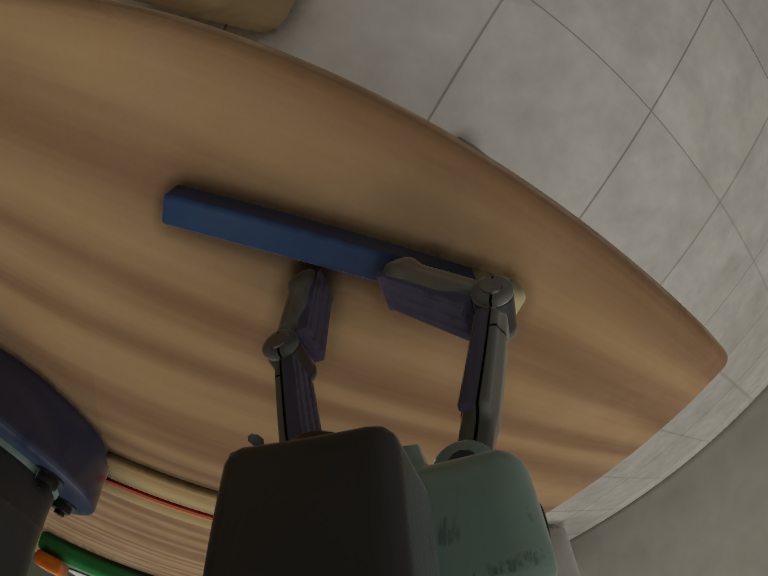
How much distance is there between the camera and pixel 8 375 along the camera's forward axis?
149 millimetres

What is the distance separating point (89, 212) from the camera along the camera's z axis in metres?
0.118

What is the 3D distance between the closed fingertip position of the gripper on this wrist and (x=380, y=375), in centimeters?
6.2

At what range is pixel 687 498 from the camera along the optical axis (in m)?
2.007

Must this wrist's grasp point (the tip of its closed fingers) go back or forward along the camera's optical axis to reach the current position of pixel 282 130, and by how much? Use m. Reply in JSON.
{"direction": "back", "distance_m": 0.018}

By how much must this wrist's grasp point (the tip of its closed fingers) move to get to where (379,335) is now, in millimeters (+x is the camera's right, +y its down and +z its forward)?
(2, 19, 32)

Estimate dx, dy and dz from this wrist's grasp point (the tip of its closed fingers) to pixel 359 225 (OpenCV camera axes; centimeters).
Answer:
(-0.5, -2.4, 0.3)

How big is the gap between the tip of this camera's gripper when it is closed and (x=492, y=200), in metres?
0.054

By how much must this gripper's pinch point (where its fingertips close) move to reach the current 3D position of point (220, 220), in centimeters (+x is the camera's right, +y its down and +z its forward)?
(-5.0, -2.4, -1.5)

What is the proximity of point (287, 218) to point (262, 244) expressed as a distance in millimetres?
12

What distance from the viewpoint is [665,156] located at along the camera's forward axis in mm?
824

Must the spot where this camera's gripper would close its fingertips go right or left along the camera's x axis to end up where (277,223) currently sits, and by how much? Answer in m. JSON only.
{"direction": "left", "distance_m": 0.031}

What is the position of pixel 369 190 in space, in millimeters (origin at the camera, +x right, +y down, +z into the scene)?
(-5, -33, 126)

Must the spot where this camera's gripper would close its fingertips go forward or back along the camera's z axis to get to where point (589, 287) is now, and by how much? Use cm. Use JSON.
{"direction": "forward", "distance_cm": 2.6}

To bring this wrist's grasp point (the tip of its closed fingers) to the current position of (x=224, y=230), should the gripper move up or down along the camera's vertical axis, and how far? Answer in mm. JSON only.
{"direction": "up", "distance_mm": 20}

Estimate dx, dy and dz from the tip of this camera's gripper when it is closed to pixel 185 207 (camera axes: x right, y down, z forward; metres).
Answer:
(-0.062, -0.028, -0.019)

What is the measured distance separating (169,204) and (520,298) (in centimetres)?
13.2

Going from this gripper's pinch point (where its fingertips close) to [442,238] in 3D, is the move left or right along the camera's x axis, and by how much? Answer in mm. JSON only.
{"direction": "right", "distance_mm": 26}

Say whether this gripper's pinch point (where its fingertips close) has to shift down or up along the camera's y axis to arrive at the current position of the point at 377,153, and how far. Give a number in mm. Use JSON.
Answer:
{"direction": "up", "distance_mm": 46}
